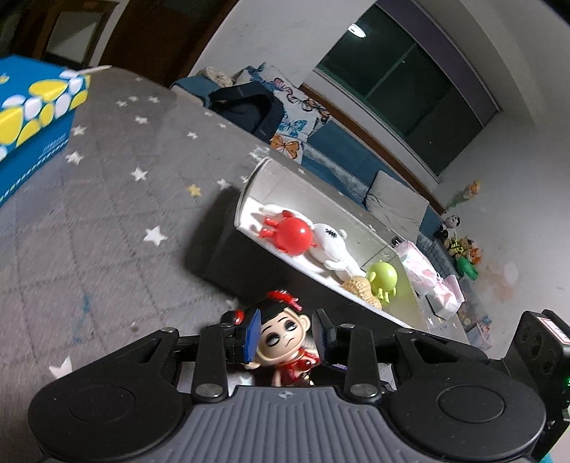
The range from the camera to the spot at pixel (x=424, y=233) is 7.7 feet.
The range from the camera to the spot at pixel (x=382, y=282) is 1.2 feet.
The range from the camera to the spot at pixel (x=175, y=41) is 5.0 feet.
The range from the camera to the spot at pixel (x=148, y=285) is 0.7 feet.
The range from the camera to the spot at pixel (x=475, y=326) is 5.2 feet.
